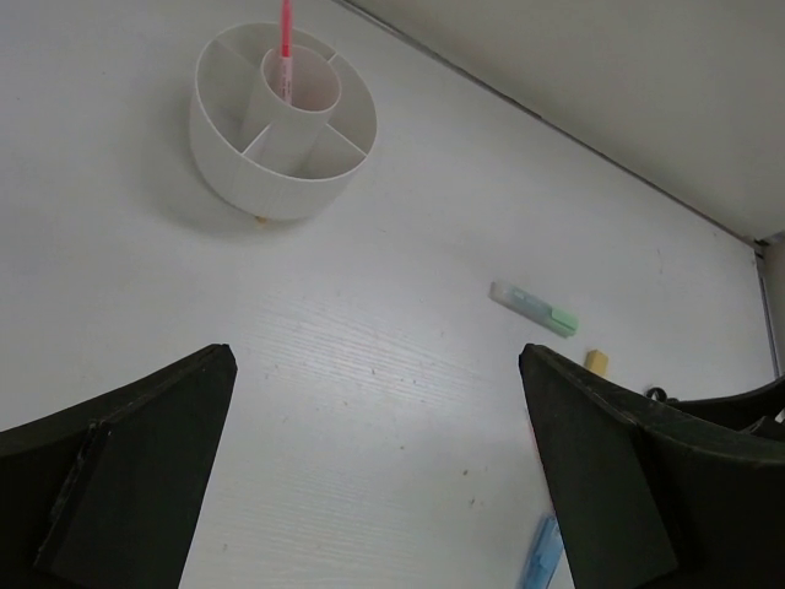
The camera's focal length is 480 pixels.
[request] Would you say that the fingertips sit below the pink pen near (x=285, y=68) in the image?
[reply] yes
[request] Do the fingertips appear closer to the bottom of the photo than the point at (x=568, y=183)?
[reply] yes
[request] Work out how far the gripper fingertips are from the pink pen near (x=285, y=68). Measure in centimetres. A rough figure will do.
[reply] 30 cm
